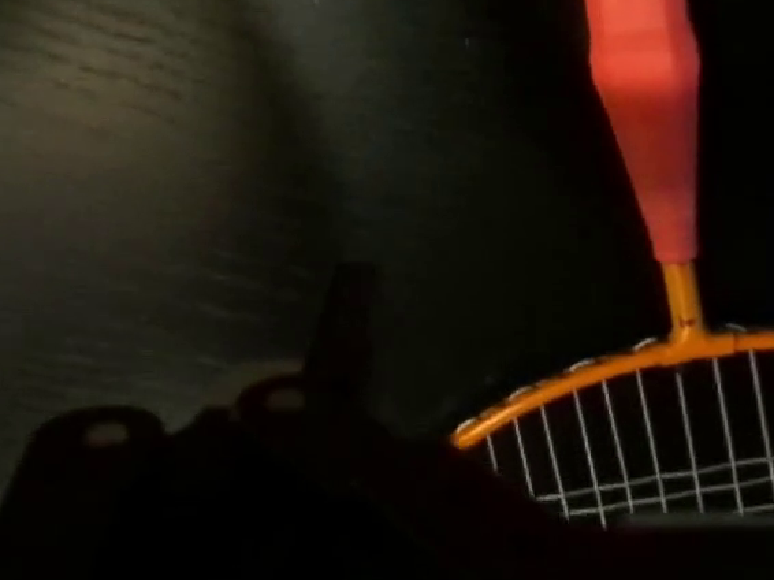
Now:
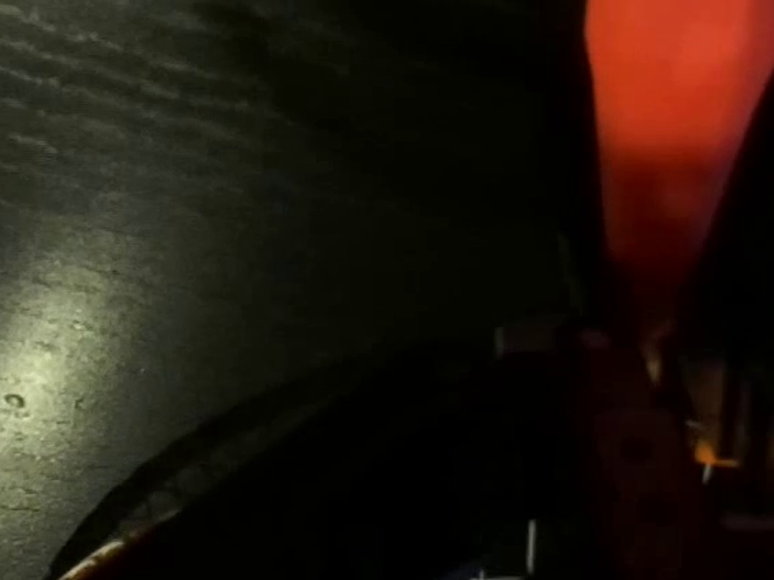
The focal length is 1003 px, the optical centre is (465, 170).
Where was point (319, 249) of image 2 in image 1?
[605, 231]
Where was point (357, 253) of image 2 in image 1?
[630, 231]
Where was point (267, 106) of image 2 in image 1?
[574, 133]
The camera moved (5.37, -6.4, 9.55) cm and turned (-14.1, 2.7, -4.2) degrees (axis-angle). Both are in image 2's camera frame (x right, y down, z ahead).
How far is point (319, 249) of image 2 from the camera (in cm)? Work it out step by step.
Same point in image 1: (605, 231)
Lens distortion: small
Corrected for the turn = (605, 231) rotated by (14.1, -2.7, 4.2) degrees = (563, -9)
Parallax in y = -9 - 249 = -258 px
Pixels from centre = -9 - 170 = -179 px
Depth = (focal length * move down - pixels from centre * move ahead) / parallax = (1003 * (-6.4) - (-179) * 9.55) / (-258) = (-6419.2 - (-1709.45)) / (-258) = -4709.75 / (-258) = 18.3 cm
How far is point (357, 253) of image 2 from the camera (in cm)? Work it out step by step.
Same point in image 1: (630, 231)
Lens distortion: small
Corrected for the turn = (630, 231) rotated by (14.1, -2.7, 4.2) degrees = (588, -7)
Parallax in y = -7 - 253 = -260 px
Pixels from centre = -7 - 170 = -177 px
Depth = (focal length * move down - pixels from centre * move ahead) / parallax = (1003 * (-6.4) - (-177) * 9.55) / (-260) = (-6419.2 - (-1690.35)) / (-260) = -4728.85 / (-260) = 18.2 cm
